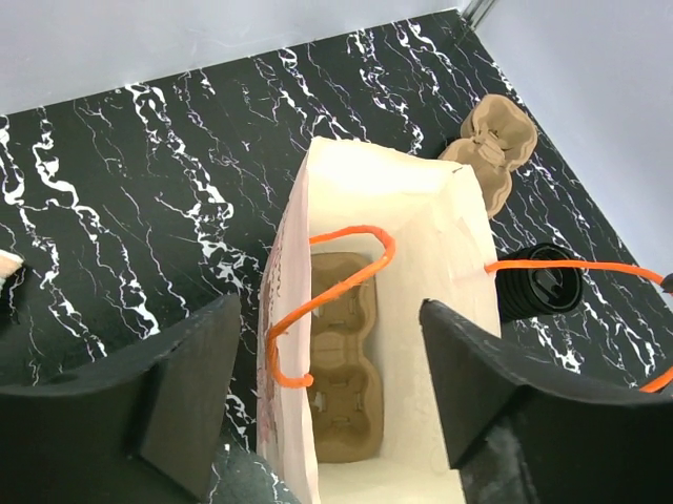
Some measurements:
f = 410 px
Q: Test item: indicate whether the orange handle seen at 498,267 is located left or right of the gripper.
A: Right.
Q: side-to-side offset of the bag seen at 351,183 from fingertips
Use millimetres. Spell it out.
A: Eleven millimetres right.
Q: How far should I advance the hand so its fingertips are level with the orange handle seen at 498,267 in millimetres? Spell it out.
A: Eighty millimetres.
